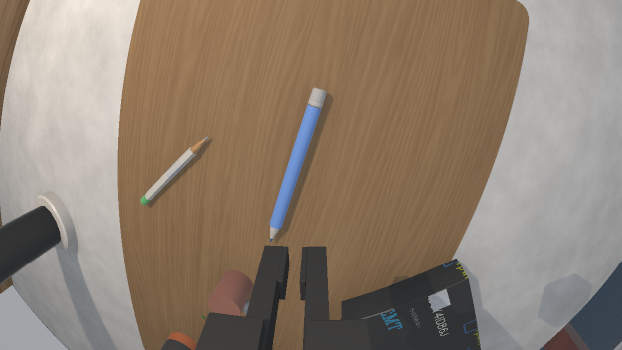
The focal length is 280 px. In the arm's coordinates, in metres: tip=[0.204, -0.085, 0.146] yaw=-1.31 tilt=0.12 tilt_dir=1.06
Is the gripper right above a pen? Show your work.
Pen: pixel (296, 159)
Spot straight below the gripper: (316, 181)
Offset right in the picture ≈ -0.014 m
Offset up in the picture ≈ 0.020 m
Picture right, in the arm's axes = (cos(yaw), sin(yaw)) = (cos(-1.31), sin(-1.31)) = (0.258, -0.966)
Picture up, in the arm's axes = (-sin(yaw), cos(yaw)) = (0.966, 0.258)
Move = offset right × picture right + offset up × picture up = -0.014 × (0.258, -0.966) + 0.020 × (0.966, 0.258) = (0.016, 0.019) m
New position = tip + move = (0.204, -0.085) + (0.016, 0.019) = (0.220, -0.066) m
Length of the move = √(0.016² + 0.019²) = 0.025 m
Lined up (within 0.02 m)? 0.025 ≥ 0.02, so no
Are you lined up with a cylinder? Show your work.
Cylinder: pixel (231, 293)
Spot straight below the gripper: (316, 181)
Offset right in the picture ≈ -0.076 m
Offset up in the picture ≈ -0.101 m
Picture right, in the arm's axes = (cos(yaw), sin(yaw)) = (cos(-1.31), sin(-1.31)) = (0.258, -0.966)
Picture up, in the arm's axes = (-sin(yaw), cos(yaw)) = (0.966, 0.258)
Move = offset right × picture right + offset up × picture up = -0.076 × (0.258, -0.966) + (-0.101) × (0.966, 0.258) = (-0.117, 0.047) m
New position = tip + move = (0.204, -0.085) + (-0.117, 0.047) = (0.087, -0.038) m
Length of the move = √((-0.117)² + 0.047²) = 0.126 m
Lined up (within 0.02 m)? 0.126 ≥ 0.02, so no
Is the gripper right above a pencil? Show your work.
Pencil: pixel (172, 172)
Spot straight below the gripper: (316, 181)
Offset right in the picture ≈ -0.129 m
Offset up in the picture ≈ 0.005 m
Picture right, in the arm's axes = (cos(yaw), sin(yaw)) = (cos(-1.31), sin(-1.31)) = (0.258, -0.966)
Picture up, in the arm's axes = (-sin(yaw), cos(yaw)) = (0.966, 0.258)
Move = offset right × picture right + offset up × picture up = -0.129 × (0.258, -0.966) + 0.005 × (0.966, 0.258) = (-0.028, 0.126) m
New position = tip + move = (0.204, -0.085) + (-0.028, 0.126) = (0.176, 0.041) m
Length of the move = √((-0.028)² + 0.126²) = 0.129 m
Lined up (within 0.02 m)? 0.129 ≥ 0.02, so no
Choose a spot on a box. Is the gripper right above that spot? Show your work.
Box: pixel (419, 324)
Spot straight below the gripper: (316, 181)
Offset right in the picture ≈ 0.100 m
Offset up in the picture ≈ -0.133 m
Picture right, in the arm's axes = (cos(yaw), sin(yaw)) = (cos(-1.31), sin(-1.31)) = (0.258, -0.966)
Picture up, in the arm's axes = (-sin(yaw), cos(yaw)) = (0.966, 0.258)
Move = offset right × picture right + offset up × picture up = 0.100 × (0.258, -0.966) + (-0.133) × (0.966, 0.258) = (-0.103, -0.131) m
New position = tip + move = (0.204, -0.085) + (-0.103, -0.131) = (0.101, -0.216) m
Length of the move = √((-0.103)² + (-0.131)²) = 0.167 m
Lined up (within 0.02 m)? 0.167 ≥ 0.02, so no
